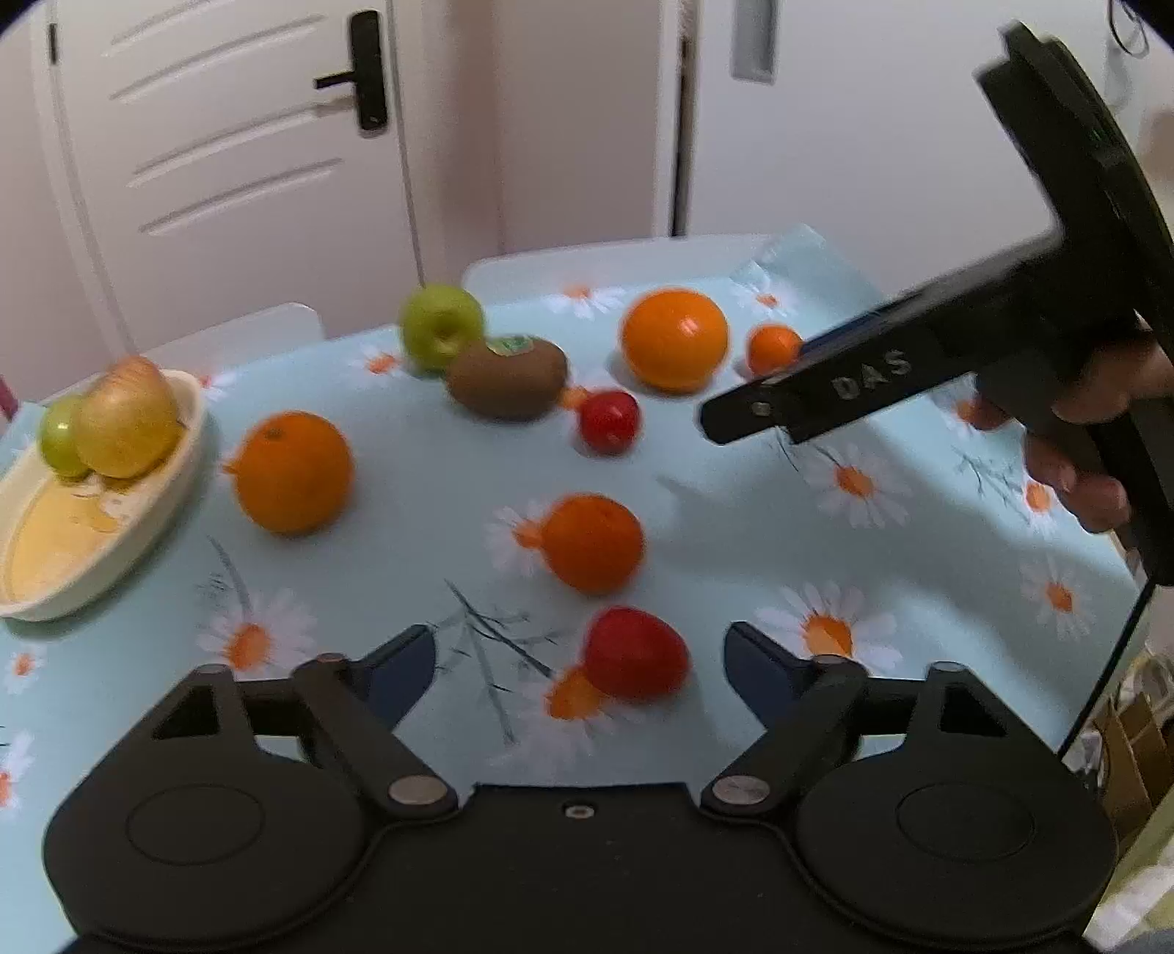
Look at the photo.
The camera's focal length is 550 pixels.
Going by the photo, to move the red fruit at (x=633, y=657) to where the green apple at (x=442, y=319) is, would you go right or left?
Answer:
left
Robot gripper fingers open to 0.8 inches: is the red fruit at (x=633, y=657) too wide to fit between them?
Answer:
Yes.
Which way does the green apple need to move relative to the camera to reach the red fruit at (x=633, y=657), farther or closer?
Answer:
closer
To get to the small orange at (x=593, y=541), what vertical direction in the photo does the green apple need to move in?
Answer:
down
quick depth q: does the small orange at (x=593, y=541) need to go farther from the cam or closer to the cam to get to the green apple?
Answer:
farther
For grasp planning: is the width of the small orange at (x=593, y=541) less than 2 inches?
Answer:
Yes.
